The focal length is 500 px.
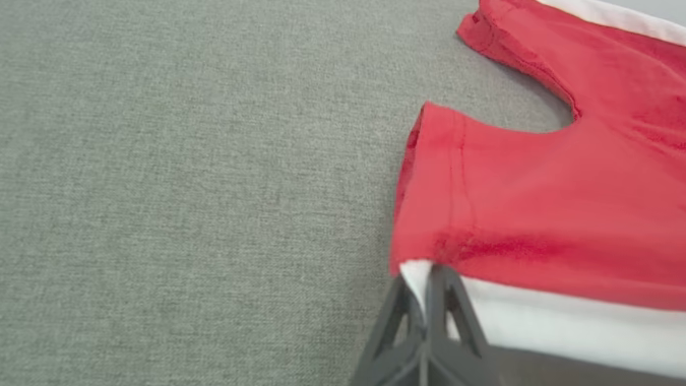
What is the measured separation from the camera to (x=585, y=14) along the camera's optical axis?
336 mm

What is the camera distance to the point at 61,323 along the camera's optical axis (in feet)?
0.541

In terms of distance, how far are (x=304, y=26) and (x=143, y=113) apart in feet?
0.382

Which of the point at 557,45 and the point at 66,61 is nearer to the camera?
the point at 66,61

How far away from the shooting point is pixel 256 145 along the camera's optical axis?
0.230m

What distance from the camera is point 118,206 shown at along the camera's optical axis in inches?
7.79

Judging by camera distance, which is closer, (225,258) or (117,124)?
(225,258)

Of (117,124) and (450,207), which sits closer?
(450,207)

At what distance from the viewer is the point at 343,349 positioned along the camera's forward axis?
0.171 metres

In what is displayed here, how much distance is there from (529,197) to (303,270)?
94 millimetres

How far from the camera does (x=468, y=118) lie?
253 mm

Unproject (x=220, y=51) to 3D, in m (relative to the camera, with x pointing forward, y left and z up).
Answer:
(0.275, 0.061, 0.071)

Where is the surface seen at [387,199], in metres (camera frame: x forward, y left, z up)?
(0.219, -0.020, -0.003)

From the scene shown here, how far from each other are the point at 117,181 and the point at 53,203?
0.075 feet

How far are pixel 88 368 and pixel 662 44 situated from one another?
1.202ft

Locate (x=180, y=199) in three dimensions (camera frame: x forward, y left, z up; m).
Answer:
(0.204, 0.062, -0.003)

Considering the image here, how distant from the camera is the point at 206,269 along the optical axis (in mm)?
185

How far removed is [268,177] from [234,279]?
5.2 cm

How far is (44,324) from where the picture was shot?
16.4 cm

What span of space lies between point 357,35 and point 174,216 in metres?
0.171

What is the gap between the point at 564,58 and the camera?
1.009 ft

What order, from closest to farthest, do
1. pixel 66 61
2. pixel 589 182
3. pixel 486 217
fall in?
pixel 486 217 < pixel 589 182 < pixel 66 61

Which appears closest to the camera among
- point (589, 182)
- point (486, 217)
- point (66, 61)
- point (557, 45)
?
point (486, 217)
